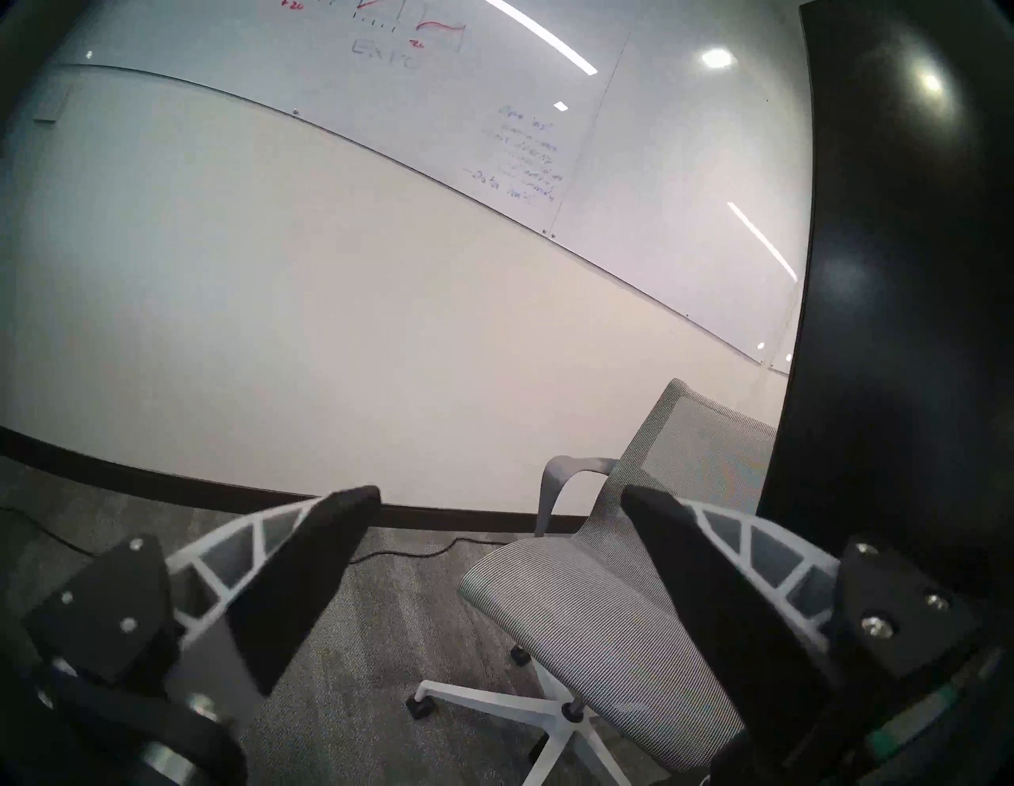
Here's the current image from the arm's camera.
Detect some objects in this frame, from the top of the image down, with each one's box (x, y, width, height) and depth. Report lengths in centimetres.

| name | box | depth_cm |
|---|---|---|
| whiteboard | [59, 0, 578, 232] | 107.4 |
| whiteboard | [551, 0, 261, 362] | 156.1 |
| gray mesh office chair | [409, 380, 366, 406] | 63.5 |

